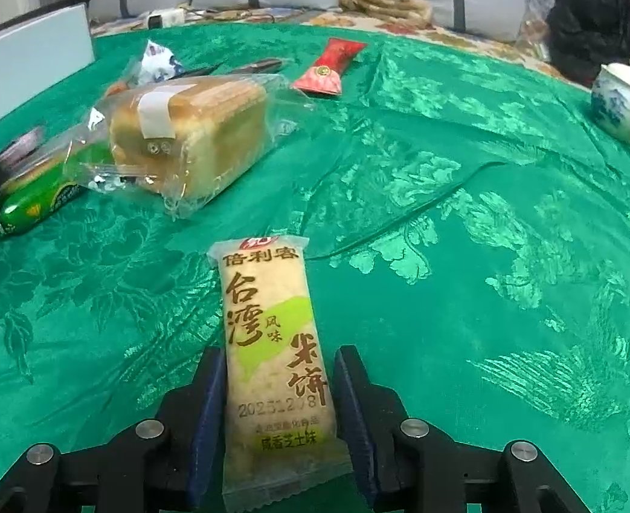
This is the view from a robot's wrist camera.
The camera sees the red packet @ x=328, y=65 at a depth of 11.8 inches.
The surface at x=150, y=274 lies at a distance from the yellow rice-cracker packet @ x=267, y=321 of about 2.7 inches.
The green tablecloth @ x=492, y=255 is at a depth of 6.8 inches.
